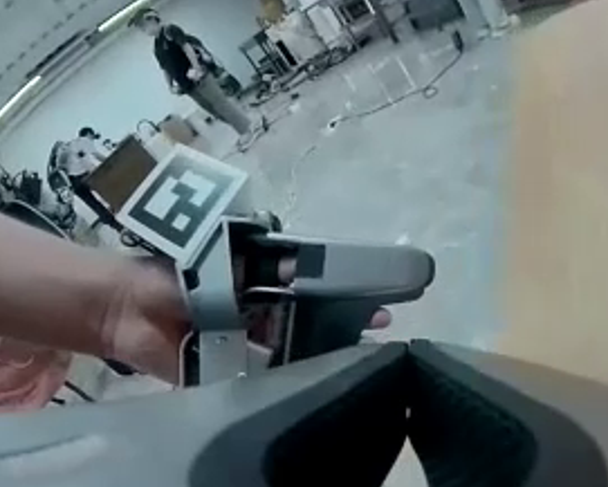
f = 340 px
| depth order point (142, 171) vs point (597, 326) - farther | point (142, 171) |
| point (342, 277) distance from lens (centimetres) | 20.0 |
| measured depth of point (196, 279) (centimetres) | 19.7 |
| sensor-to-point (268, 151) distance (centimetres) | 277.7 |
| point (286, 207) depth (centimetres) | 182.2 |
| point (570, 216) depth from viewpoint (centimetres) | 25.1 |
